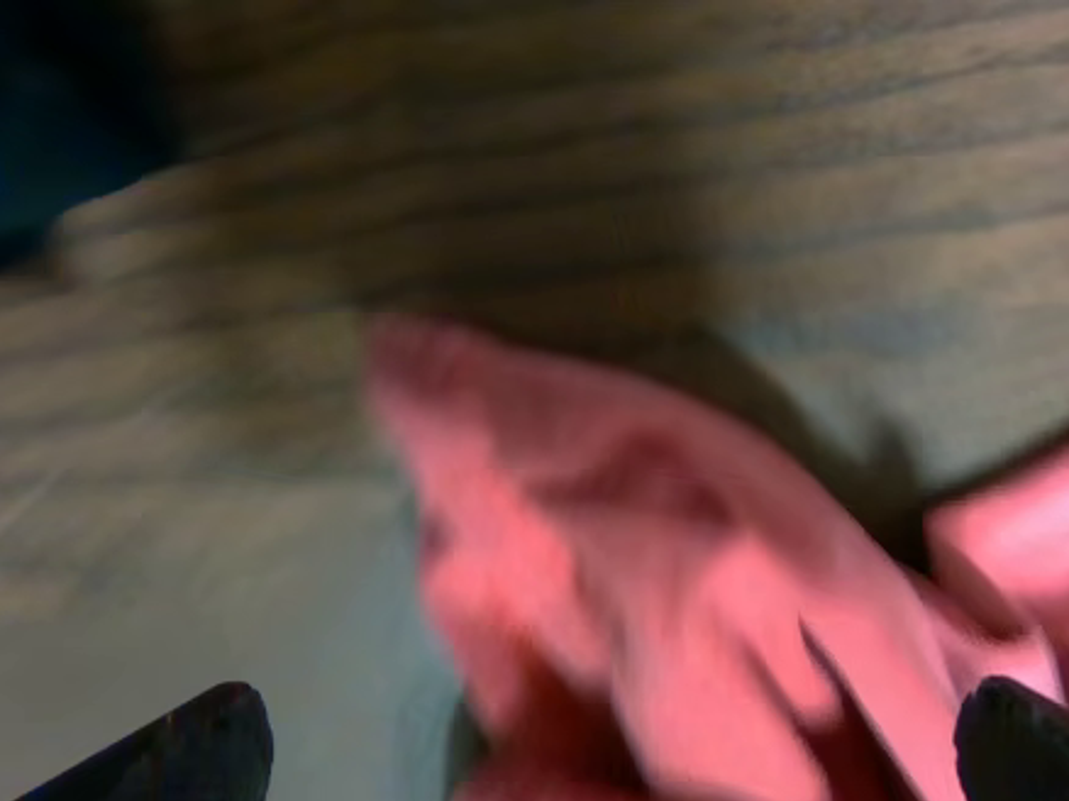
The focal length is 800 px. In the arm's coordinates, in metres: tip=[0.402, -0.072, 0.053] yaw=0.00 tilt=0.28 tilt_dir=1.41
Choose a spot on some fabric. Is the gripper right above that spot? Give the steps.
Fabric: at (1, 118)
Going straight down, the gripper lands at: (599, 587)
Offset right in the picture ≈ -0.086 m
Offset up in the picture ≈ 0.074 m
Picture right, in the arm's axes = (cos(yaw), sin(yaw)) = (cos(0.00), sin(0.00)) = (1.000, 0.000)
Picture up, in the arm's axes = (-sin(yaw), cos(yaw)) = (0.000, 1.000)
Move = offset right × picture right + offset up × picture up = -0.086 × (1.000, 0.000) + 0.074 × (0.000, 1.000) = (-0.086, 0.074) m
Target = tip + move = (0.402, -0.072) + (-0.086, 0.074) = (0.316, 0.002) m
Length of the move = √((-0.086)² + 0.074²) = 0.113 m
Lined up (within 0.02 m)? 0.113 ≥ 0.02, so no
